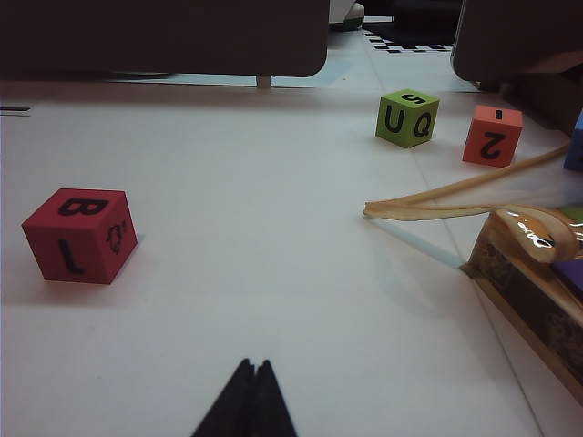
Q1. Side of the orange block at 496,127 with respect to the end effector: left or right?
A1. right

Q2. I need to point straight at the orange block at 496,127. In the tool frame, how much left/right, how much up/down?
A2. right by 22.0 cm / down by 7.2 cm

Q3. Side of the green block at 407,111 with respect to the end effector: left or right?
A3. right

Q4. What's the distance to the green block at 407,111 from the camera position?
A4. 48.8 cm

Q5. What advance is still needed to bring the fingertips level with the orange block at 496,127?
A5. 38.2 cm

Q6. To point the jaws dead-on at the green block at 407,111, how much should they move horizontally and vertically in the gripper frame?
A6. right by 13.0 cm / down by 6.7 cm

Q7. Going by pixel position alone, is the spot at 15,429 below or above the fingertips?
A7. below

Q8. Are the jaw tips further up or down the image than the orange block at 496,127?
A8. down

